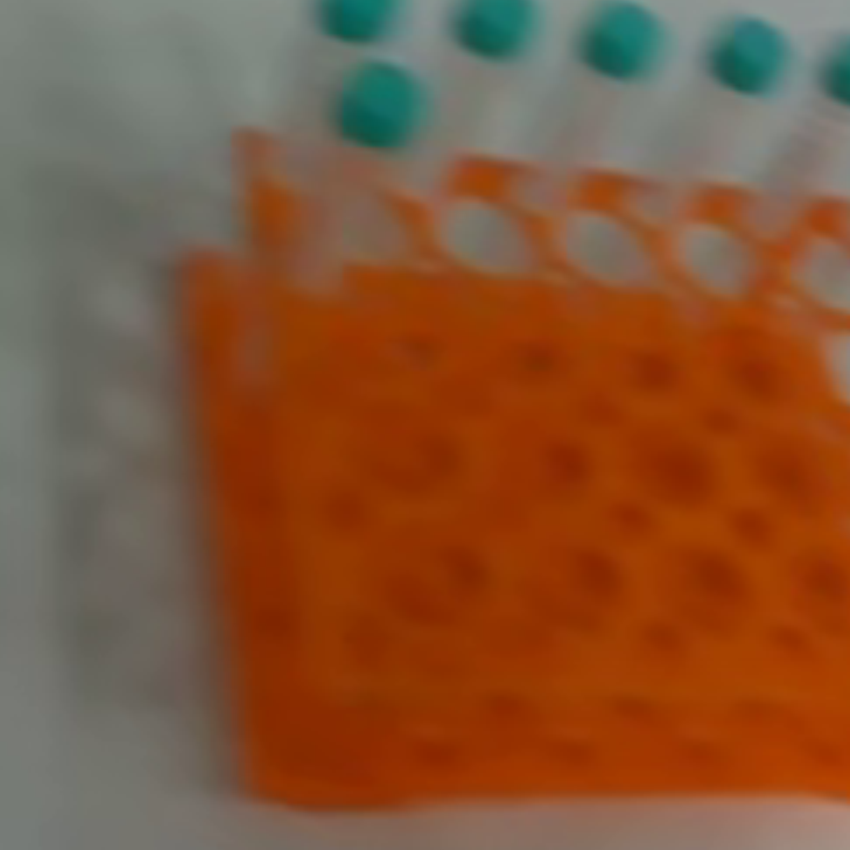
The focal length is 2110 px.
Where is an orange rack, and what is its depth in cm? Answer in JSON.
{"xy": [564, 533], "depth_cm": 51.3}
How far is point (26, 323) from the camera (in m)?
0.55
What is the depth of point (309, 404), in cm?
50.6
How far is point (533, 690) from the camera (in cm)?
48.2
